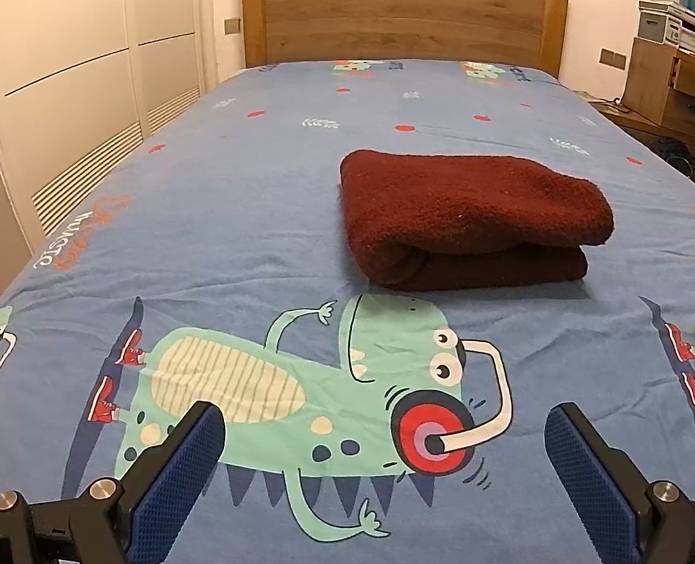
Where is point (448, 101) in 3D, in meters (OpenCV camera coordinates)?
(0.272, -0.506, 1.001)

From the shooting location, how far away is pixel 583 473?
7.6 cm

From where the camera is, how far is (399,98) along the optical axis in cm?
102.2

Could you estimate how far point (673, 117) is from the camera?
1319 millimetres

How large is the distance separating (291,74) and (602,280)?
1.391 m

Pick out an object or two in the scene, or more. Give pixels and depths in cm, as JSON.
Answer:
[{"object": "blue monster-print bedspread", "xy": [264, 218], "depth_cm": 49.9}, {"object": "wooden headboard", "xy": [402, 16], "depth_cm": 157.7}, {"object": "dark red fleece garment", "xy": [470, 218], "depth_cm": 33.4}]

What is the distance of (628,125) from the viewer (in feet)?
4.720

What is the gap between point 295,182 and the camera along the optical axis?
0.579m

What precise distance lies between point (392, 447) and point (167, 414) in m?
0.178

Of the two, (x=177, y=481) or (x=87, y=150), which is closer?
(x=177, y=481)

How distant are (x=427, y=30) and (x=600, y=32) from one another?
0.964 metres

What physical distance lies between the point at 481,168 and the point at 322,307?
0.248 metres

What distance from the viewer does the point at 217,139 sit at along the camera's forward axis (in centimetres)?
78.2

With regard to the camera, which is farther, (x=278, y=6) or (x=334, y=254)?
(x=278, y=6)

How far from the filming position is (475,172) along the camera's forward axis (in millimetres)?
426

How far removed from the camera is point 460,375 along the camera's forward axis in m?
0.300

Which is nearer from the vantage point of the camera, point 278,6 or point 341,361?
point 341,361

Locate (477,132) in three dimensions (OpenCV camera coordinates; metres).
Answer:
(0.276, -0.328, 0.785)
